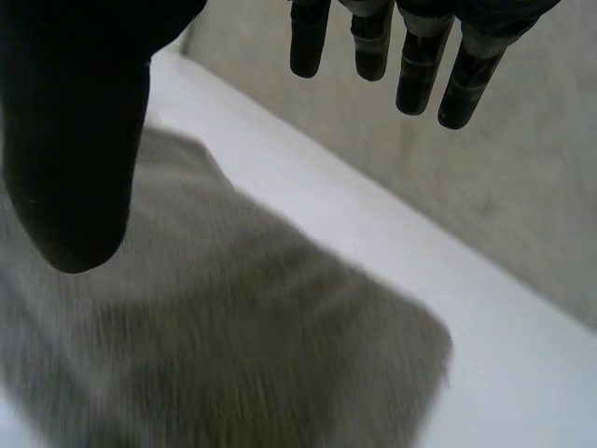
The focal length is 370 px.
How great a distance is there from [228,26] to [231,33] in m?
0.020

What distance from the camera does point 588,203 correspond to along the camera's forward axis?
529mm

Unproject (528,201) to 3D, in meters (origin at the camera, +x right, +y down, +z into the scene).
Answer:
(0.363, -0.031, 0.568)

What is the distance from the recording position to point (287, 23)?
745 mm

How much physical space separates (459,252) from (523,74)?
286 mm

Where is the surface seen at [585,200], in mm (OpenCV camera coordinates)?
(423, -30, 530)

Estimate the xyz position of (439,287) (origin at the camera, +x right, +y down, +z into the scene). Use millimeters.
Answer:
(189, 87, 480)

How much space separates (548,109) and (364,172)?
30.2cm

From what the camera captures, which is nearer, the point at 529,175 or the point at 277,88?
the point at 529,175

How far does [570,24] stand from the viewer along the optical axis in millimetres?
511

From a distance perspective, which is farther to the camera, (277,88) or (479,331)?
(277,88)

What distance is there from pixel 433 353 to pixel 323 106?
51.1 cm

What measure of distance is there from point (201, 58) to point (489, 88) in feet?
2.097

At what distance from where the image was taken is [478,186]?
0.602 meters

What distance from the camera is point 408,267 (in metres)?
0.483

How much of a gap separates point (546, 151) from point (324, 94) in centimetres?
39.4

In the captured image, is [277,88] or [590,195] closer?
[590,195]

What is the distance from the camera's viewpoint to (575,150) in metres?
0.528

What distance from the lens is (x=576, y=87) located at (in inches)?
20.36

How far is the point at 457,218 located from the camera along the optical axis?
2.058ft

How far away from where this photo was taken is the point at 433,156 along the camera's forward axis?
633 mm
